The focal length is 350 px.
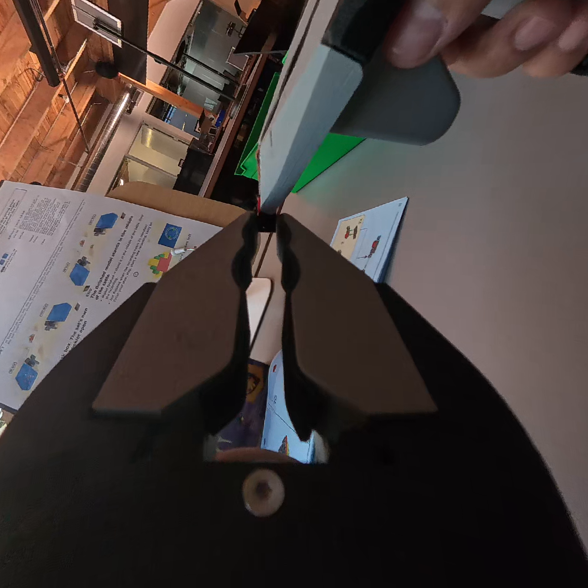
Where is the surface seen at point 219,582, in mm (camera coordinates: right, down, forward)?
(-9, 34, 47)

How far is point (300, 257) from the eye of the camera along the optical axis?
104mm

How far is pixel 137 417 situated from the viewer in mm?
65

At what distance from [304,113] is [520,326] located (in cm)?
13.7

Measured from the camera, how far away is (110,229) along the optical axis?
0.453 meters

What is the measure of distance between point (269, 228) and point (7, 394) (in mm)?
449

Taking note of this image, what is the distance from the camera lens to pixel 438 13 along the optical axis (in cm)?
8.8

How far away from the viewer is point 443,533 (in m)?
0.052

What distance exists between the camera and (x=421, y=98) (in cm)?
11.4

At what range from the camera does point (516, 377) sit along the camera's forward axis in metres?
0.165

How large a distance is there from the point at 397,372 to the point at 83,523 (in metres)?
0.058

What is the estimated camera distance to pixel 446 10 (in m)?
0.088

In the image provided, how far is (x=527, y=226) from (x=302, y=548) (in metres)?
0.188

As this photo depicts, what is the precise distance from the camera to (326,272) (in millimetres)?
100

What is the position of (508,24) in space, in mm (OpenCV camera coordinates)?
(71, -91, 111)

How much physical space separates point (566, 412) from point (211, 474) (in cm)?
14.6

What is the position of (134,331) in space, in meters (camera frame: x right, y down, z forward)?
(-0.037, 0.008, 0.080)
